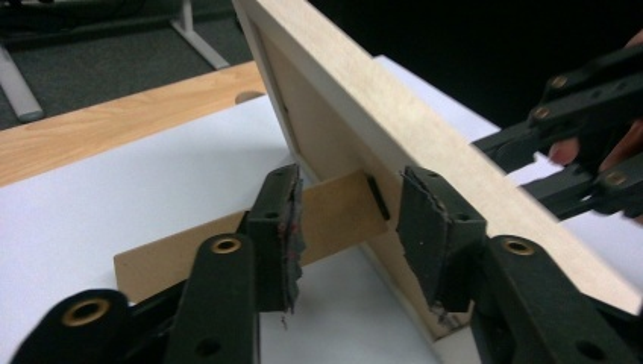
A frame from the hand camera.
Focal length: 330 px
* **pixel (34, 129) z distance from camera (mm):** 336
* **the brown easel strut at (337, 216)-pixel (388, 84) closer to camera:** pixel (388, 84)
* **range to pixel (78, 155) (mm):** 324
* **measured depth of pixel (76, 49) (mm):** 1380
